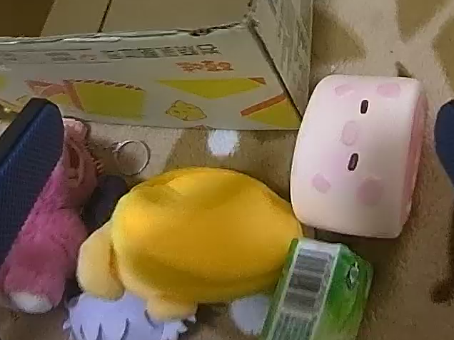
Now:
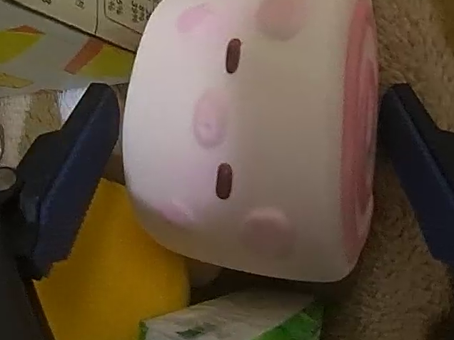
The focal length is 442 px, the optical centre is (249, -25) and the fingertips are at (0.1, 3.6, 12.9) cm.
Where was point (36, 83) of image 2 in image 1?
[206, 118]
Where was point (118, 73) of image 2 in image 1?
[271, 122]
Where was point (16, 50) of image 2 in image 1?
[231, 92]
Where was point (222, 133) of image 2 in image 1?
[355, 140]
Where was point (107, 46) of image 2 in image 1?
[286, 100]
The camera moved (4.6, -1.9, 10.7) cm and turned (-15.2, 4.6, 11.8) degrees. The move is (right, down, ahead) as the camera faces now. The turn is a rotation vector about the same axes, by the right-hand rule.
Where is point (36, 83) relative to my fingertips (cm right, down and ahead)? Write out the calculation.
Same point in image 1: (206, 118)
Lens distortion: too large to triangulate
Depth by eye ≈ 14.6 cm
Right of the camera ≈ -7.8 cm
Down from the camera ≈ 4.0 cm
Offset = (right, down, depth) - fingertips = (-7.8, 4.0, 14.6) - (0.1, 3.6, 12.9) = (-7.9, 0.4, 1.7) cm
Would the fingertips close on that exact spot? no
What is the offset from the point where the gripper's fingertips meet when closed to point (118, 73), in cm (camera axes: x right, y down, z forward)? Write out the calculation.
Same point in image 1: (271, 122)
Lens distortion: small
Without the rotation = (271, 122) rotated by (15.2, -4.6, -11.8) degrees = (252, -3)
Parallax in x = 252 - 118 = 134 px
Pixels from centre = 252 - 249 = 3 px
Depth = (focal length × move right - pixels from centre × move ahead) / parallax = (442 × 4.6 - 3 × 10.7) / 134 = (2033.2 - 32.1) / 134 = 2001.1 / 134 = 14.9 cm
Right of the camera ≈ -4.6 cm
Down from the camera ≈ 3.5 cm
Offset = (right, down, depth) - fingertips = (-4.6, 3.5, 14.9) - (0.1, 3.6, 12.9) = (-4.7, -0.1, 2.0) cm
Would the fingertips close on that exact spot? no
